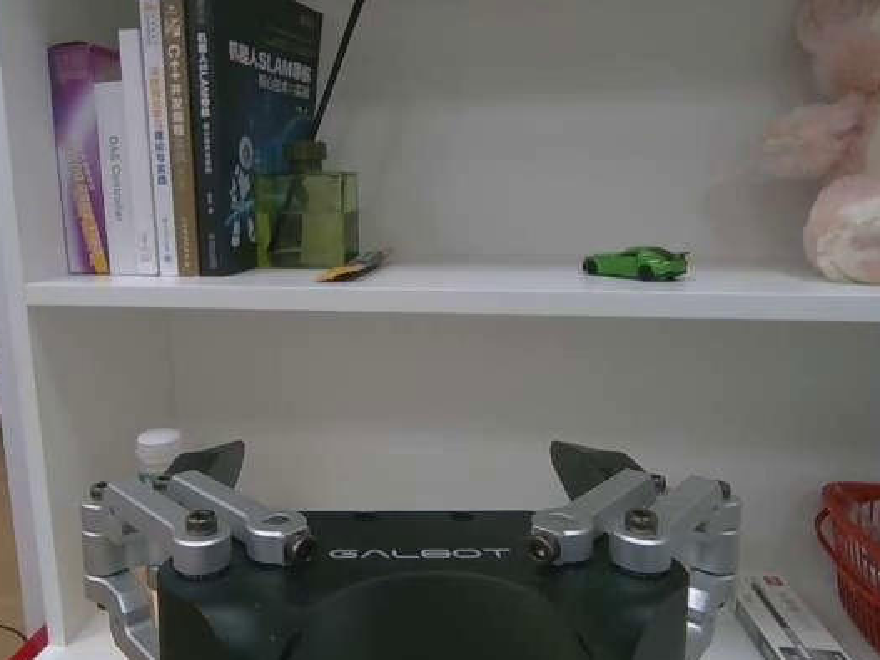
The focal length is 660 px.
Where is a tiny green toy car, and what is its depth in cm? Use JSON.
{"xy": [633, 263], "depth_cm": 50.4}
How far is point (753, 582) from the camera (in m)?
0.656
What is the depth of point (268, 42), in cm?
61.5
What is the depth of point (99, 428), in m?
0.662
